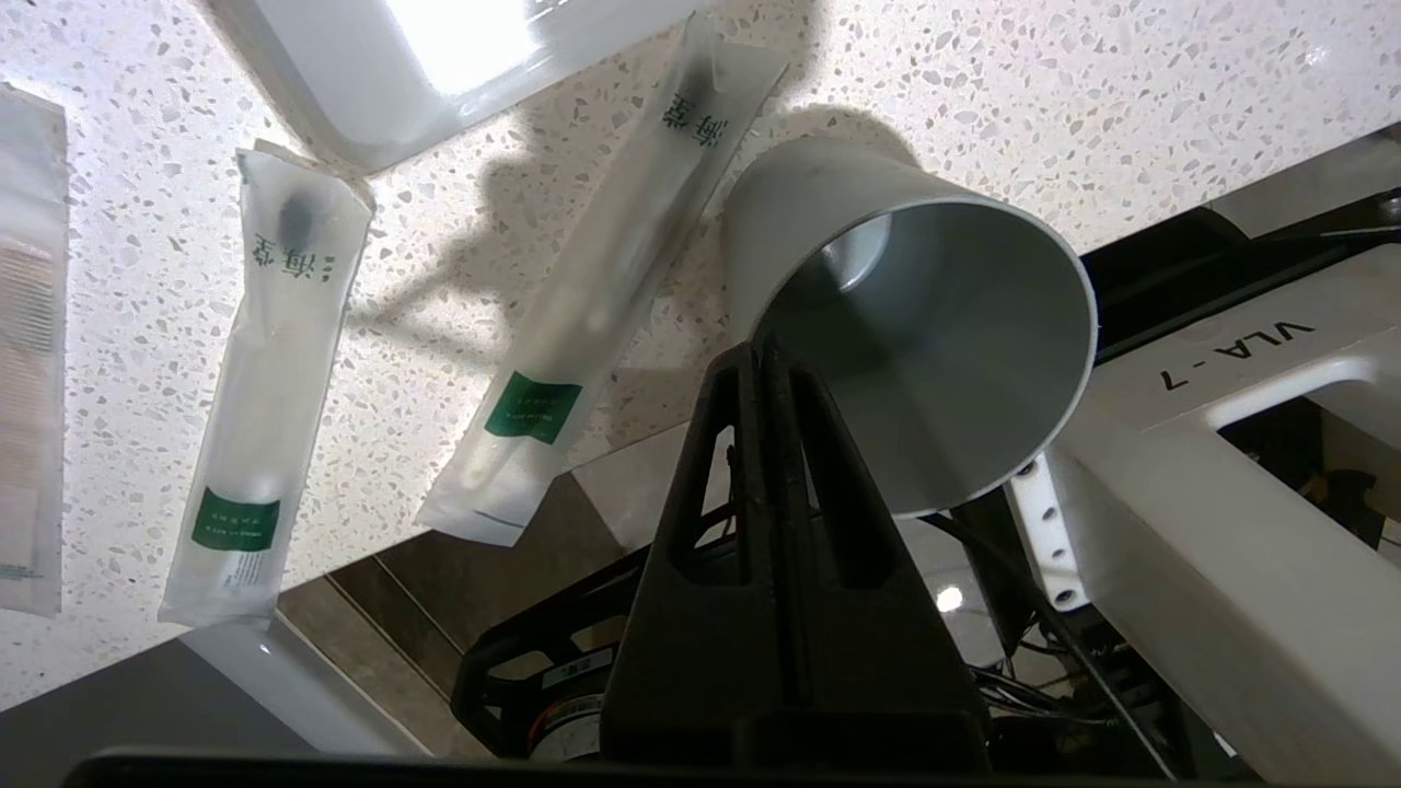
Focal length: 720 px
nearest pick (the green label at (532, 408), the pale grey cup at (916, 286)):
pale grey cup
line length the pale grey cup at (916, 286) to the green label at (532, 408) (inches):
5.5
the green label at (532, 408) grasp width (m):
0.026
